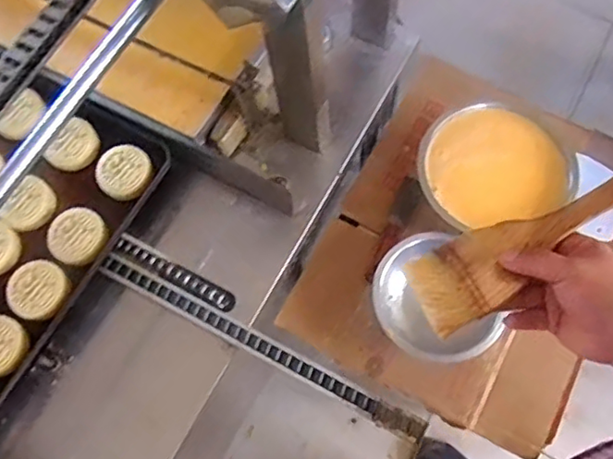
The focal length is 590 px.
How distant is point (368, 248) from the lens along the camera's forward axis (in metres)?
0.913

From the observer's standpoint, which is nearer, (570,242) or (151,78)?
(570,242)

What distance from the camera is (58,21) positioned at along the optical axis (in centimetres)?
64.6

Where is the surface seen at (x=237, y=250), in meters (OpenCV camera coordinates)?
(-0.097, 0.030, 0.830)

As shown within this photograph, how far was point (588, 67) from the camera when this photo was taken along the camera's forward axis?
1693 mm

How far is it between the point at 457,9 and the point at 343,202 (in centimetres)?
103.2

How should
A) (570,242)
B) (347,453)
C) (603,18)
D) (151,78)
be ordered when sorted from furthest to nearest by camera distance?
(603,18), (347,453), (151,78), (570,242)

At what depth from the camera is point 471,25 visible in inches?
66.49

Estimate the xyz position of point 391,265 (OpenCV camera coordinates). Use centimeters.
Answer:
(12.1, 5.1, 82.8)

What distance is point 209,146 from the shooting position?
80.4 centimetres

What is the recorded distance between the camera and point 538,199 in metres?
0.875

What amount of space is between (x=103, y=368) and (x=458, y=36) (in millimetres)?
1381

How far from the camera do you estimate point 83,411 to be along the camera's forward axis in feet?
2.451

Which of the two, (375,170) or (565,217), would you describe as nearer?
(565,217)

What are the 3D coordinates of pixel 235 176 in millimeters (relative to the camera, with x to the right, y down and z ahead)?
(-95, -71, 793)

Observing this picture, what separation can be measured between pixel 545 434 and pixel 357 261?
36.4 centimetres

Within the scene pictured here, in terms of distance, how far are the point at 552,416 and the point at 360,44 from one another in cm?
61.4

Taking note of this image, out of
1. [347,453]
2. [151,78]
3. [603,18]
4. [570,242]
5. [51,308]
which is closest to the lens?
[570,242]

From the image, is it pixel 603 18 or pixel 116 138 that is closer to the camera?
pixel 116 138

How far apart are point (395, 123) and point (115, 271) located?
0.519 meters

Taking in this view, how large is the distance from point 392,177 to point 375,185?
0.031 metres

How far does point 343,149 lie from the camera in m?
0.829

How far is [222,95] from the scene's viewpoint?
77.5 cm
